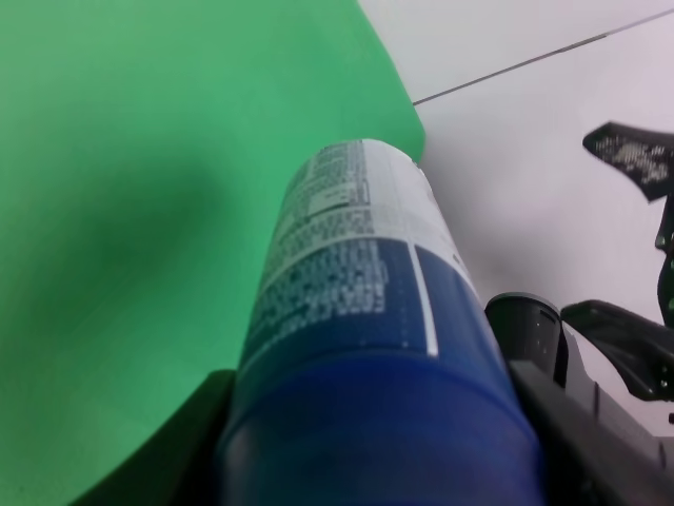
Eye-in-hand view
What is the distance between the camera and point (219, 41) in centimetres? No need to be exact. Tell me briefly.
The z-distance from the camera to point (219, 41) is 46 cm.

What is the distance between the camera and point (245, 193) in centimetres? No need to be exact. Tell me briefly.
The z-distance from the camera to point (245, 193) is 48 cm.

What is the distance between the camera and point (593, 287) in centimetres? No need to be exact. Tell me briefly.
The z-distance from the camera to point (593, 287) is 79 cm.

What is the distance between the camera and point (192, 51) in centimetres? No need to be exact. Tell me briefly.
The z-distance from the camera to point (192, 51) is 44 cm.

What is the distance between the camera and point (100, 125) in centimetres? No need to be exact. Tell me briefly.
The z-distance from the camera to point (100, 125) is 39 cm.

